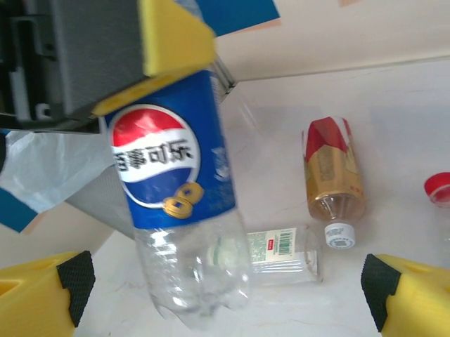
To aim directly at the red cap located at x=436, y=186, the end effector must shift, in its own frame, down.
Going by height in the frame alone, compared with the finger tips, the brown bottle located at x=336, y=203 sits higher.
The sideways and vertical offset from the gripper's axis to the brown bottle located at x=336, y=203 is 0.12 m to the right and 0.10 m down.
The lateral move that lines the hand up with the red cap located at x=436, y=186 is 0.21 m to the right.
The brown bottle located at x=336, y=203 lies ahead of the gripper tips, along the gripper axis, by 0.19 m.
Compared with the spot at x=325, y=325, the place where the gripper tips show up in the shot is higher.
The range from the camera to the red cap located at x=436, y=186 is 0.27 m.
